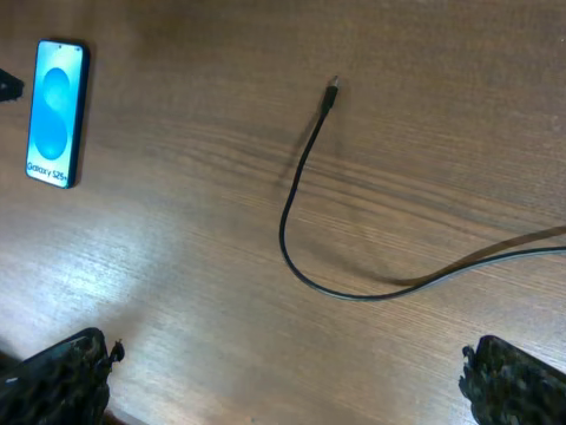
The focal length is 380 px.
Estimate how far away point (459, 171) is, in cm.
29.4
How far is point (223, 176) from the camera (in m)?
0.369
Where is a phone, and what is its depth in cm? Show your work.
Pixel: (63, 60)
Edge pixels: (49, 183), (64, 43)
Size in pixels = √((64 - 49)² + (183 - 43)²) = 141 px
True size ≈ 15.8 cm
Distance = focal length · true size / size in pixels = 380 · 15.8 / 141 = 42.6 cm
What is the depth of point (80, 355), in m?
0.084
